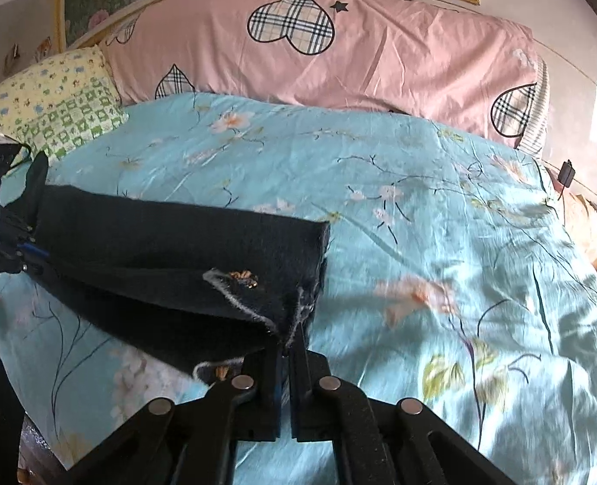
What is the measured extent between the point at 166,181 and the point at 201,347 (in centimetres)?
30.2

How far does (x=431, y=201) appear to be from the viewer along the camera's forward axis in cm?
25.6

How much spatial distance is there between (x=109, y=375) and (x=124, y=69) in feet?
3.106

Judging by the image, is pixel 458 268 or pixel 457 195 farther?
pixel 457 195

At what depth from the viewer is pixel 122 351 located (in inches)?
5.03

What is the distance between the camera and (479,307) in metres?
0.158

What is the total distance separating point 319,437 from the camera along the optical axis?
6.1cm

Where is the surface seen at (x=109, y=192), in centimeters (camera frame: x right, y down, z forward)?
(-30.2, -8.7, 34.4)

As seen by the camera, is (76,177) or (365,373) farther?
(76,177)

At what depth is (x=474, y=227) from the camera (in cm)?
22.5

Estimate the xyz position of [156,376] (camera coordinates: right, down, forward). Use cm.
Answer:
(-7.8, 7.3, 11.7)

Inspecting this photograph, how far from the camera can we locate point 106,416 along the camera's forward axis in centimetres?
9.3

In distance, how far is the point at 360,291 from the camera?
0.172 meters

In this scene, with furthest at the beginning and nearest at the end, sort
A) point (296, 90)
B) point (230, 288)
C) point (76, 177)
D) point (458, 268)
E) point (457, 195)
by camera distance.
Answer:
point (296, 90) > point (76, 177) > point (457, 195) > point (458, 268) > point (230, 288)

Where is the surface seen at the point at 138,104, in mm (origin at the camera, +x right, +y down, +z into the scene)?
(-503, -458, 658)

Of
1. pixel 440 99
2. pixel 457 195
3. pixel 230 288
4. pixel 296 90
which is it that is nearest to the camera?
pixel 230 288

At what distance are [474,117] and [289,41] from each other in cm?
45.5

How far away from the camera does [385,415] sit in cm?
6.4

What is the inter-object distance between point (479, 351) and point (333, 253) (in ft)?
0.423

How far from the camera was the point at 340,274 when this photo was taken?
187mm

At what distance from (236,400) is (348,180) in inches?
10.85

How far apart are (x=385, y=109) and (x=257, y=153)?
341mm

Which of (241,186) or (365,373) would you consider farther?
(241,186)
